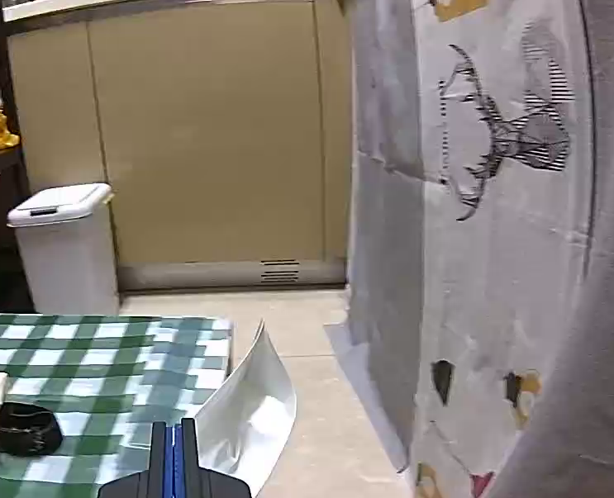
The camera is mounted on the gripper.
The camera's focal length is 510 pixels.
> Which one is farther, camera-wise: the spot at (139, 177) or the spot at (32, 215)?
spot at (139, 177)
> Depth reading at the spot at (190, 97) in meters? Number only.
1.162
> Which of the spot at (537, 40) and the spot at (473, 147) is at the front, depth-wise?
spot at (537, 40)
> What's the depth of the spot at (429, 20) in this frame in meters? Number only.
0.538
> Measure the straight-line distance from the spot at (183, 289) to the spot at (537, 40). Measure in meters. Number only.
1.152
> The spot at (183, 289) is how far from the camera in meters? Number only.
1.343
